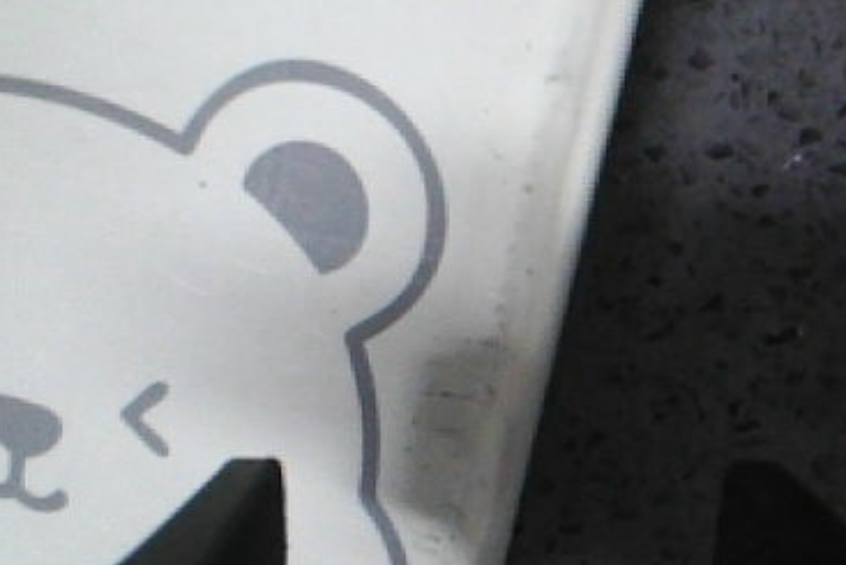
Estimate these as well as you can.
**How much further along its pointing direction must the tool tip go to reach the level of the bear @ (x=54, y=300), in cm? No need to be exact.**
3

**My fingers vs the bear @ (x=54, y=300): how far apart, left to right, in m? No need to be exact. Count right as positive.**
-0.06

